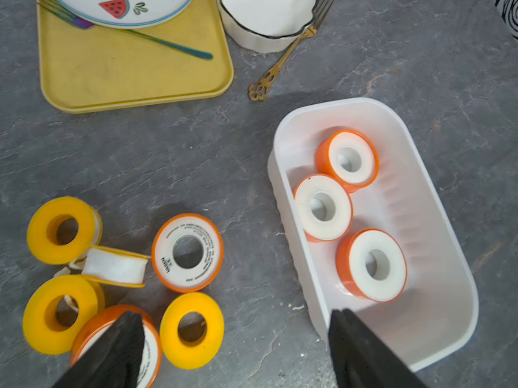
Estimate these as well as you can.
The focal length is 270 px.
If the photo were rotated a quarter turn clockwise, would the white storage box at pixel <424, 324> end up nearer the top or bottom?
Bottom.
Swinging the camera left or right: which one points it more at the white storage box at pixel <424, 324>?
Right.
